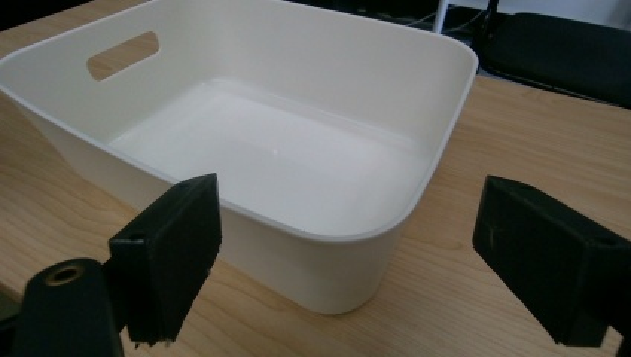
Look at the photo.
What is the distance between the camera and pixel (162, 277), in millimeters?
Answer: Somewhere near 65 mm.
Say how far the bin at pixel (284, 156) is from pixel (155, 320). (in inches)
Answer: Close to 8.8 in.
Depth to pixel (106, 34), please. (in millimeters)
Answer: Looks like 257 mm.
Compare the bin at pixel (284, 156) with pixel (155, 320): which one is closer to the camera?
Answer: Going with pixel (155, 320).
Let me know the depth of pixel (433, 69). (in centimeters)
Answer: Estimated at 24.5 cm.
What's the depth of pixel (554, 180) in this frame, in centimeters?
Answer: The camera is 26.3 cm from pixel (554, 180).
